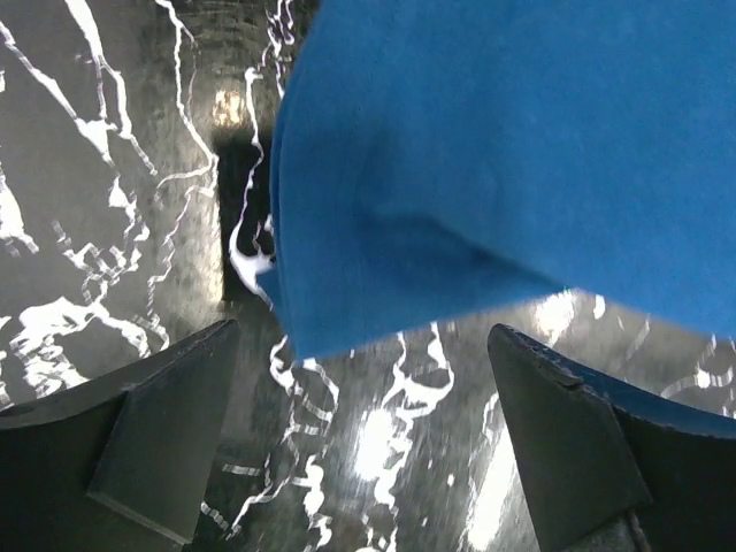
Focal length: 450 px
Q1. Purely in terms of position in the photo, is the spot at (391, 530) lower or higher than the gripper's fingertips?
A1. lower

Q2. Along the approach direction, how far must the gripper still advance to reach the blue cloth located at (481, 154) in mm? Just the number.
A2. 42

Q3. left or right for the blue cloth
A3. right

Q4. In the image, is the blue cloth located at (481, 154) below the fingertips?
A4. no

